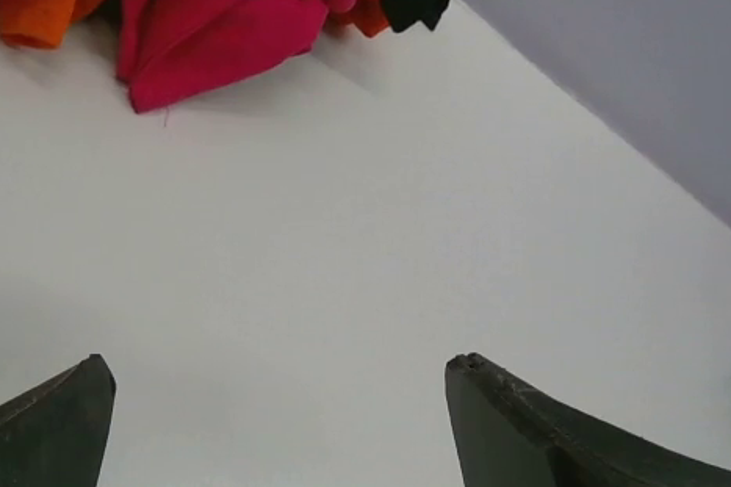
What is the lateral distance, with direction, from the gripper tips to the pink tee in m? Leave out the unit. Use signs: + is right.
-0.033
